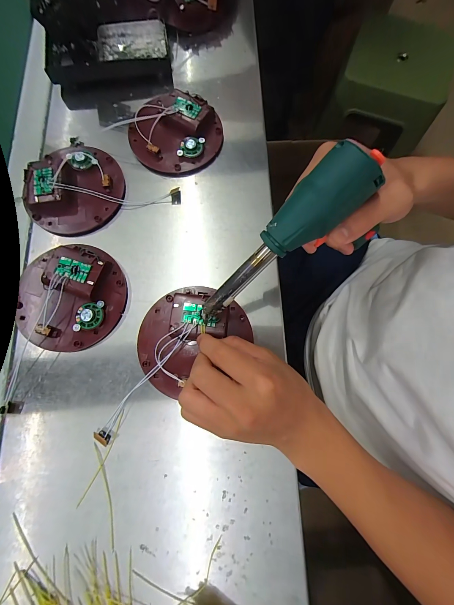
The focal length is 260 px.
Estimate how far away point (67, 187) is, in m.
0.306
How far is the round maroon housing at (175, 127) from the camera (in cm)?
33.2
